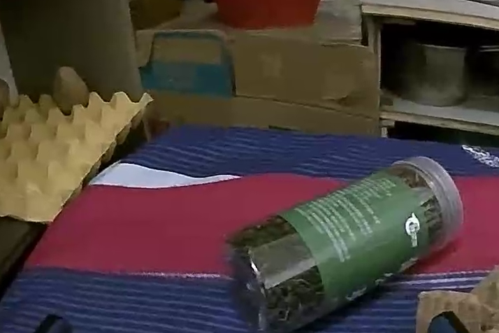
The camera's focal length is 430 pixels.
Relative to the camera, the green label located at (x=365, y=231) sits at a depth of 20.1 centimeters.
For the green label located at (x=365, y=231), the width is 5.0 centimeters.
